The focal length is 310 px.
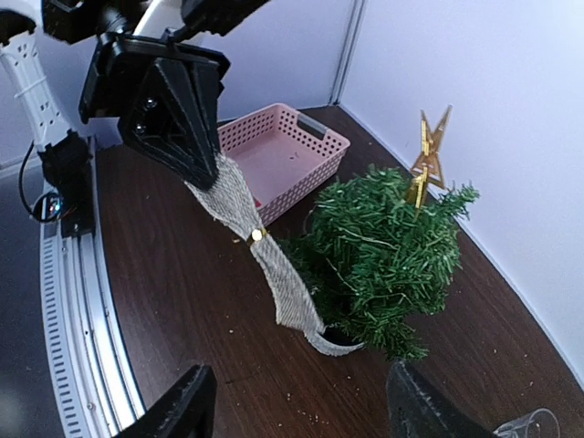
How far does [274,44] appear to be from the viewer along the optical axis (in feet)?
2.363

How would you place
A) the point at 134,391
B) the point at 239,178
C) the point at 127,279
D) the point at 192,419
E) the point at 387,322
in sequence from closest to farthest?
the point at 192,419 → the point at 239,178 → the point at 387,322 → the point at 134,391 → the point at 127,279

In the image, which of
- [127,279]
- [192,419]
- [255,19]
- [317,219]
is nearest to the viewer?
[192,419]

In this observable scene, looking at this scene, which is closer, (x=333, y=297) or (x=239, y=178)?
(x=239, y=178)

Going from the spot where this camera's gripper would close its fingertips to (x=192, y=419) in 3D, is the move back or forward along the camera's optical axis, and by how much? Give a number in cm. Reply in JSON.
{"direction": "back", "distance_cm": 1.8}

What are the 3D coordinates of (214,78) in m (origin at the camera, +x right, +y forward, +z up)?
(-0.052, 0.181, 0.089)

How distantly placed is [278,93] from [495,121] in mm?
583

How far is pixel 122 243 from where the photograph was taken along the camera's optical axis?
473 mm

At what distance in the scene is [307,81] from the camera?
867 millimetres

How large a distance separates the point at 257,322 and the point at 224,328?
49 mm

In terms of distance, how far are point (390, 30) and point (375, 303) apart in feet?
2.409

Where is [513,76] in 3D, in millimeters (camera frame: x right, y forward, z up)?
(430, 466, 280)

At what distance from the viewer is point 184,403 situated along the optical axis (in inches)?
2.73

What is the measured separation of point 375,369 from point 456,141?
52.4 centimetres

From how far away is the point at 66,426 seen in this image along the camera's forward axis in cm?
26.4

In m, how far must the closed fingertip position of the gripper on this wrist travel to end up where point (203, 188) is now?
0.116

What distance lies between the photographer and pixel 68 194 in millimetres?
470

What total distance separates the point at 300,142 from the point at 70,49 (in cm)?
57.7

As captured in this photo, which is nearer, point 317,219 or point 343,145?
point 317,219

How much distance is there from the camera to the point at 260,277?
485 millimetres

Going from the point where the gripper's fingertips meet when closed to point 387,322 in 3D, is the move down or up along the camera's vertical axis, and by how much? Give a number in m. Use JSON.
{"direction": "down", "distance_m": 0.031}

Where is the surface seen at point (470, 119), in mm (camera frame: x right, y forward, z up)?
(385, 589, 215)

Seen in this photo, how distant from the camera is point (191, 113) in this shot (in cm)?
15.9

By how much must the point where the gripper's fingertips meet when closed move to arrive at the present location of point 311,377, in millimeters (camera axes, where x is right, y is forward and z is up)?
(19, 299, -168)

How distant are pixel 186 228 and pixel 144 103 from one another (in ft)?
1.257

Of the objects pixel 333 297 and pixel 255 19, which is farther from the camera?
pixel 255 19

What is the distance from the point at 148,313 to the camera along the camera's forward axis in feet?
1.332
